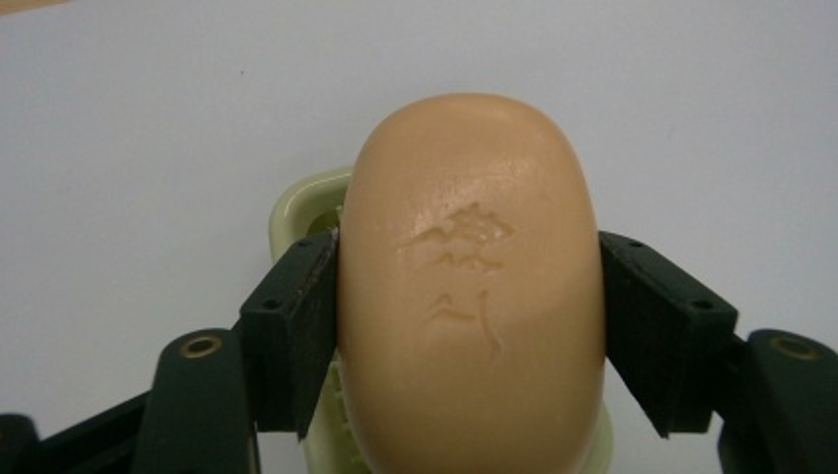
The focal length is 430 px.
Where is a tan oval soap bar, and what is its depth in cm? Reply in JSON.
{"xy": [473, 311], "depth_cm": 7.6}
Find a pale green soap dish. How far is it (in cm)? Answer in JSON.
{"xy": [307, 210], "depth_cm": 15.2}
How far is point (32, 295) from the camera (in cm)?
17.1
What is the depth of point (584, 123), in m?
0.199
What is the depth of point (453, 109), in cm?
9.0
